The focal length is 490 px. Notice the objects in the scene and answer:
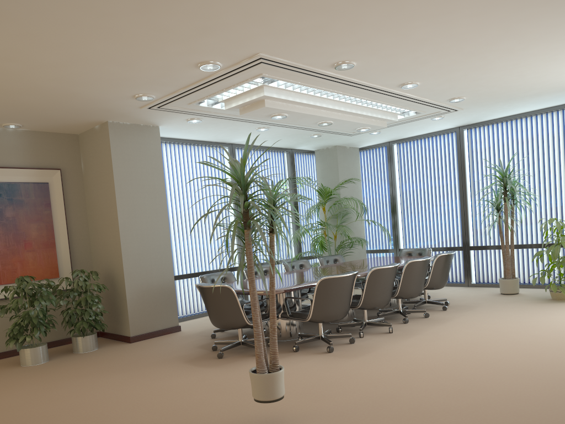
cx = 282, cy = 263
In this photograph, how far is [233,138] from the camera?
8502mm

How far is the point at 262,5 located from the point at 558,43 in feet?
10.8

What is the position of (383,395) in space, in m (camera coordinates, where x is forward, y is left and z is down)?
(3.91, -0.81, 1.06)

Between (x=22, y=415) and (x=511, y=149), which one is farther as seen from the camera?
(x=511, y=149)

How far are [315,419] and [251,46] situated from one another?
3.22 meters

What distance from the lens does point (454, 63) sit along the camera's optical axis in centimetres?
533

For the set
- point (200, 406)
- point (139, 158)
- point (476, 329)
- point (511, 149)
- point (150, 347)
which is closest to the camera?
point (200, 406)

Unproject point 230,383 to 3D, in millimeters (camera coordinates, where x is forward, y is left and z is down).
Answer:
(4542, 482, 1121)

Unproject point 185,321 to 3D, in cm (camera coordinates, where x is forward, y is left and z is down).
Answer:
(813, 163, 97)

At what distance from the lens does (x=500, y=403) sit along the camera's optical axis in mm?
3551

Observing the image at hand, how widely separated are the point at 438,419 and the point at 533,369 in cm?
143

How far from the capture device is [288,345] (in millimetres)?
5867

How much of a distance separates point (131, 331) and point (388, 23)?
16.3 ft

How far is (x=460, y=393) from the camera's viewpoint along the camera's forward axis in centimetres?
382

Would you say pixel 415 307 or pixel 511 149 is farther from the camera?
pixel 511 149

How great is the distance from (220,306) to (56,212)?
3205mm

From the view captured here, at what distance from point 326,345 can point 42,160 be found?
4705mm

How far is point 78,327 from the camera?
6.21m

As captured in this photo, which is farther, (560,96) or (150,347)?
(560,96)

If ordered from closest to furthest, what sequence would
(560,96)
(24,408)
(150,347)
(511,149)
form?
(24,408)
(150,347)
(560,96)
(511,149)

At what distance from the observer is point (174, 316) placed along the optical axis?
286 inches

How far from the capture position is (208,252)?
28.4ft

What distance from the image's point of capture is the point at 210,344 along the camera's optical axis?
6245 mm
